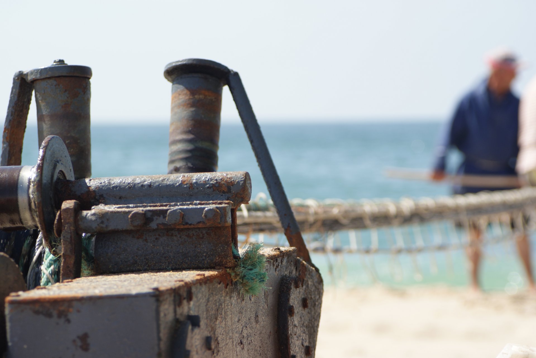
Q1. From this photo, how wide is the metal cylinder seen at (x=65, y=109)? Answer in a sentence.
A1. The breadth of the metal cylinder seen at (x=65, y=109) is about 0.4 feet.

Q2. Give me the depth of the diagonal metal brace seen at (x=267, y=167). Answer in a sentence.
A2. From the lens, the diagonal metal brace seen at (x=267, y=167) is about 5.5 feet away.

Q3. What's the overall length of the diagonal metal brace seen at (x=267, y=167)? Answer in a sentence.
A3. At its longest, the diagonal metal brace seen at (x=267, y=167) measures roughly 1.5 feet.

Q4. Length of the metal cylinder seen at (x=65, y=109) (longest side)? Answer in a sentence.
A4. Along its longest axis, the metal cylinder seen at (x=65, y=109) measures 0.8 feet.

